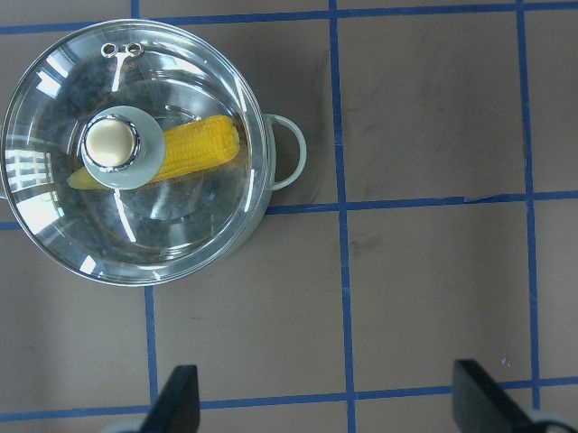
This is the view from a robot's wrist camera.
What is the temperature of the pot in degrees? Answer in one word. Unknown
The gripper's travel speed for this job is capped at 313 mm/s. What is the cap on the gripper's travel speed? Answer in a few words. 313 mm/s
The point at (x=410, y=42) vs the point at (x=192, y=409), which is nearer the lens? The point at (x=192, y=409)
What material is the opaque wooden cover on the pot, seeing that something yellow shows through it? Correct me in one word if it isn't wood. Glass
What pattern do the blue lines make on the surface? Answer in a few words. A grid of large rectangles
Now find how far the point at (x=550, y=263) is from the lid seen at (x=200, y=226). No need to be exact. 434 mm
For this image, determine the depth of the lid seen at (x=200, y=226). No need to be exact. 453 mm
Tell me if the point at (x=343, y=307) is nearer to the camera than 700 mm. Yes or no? Yes
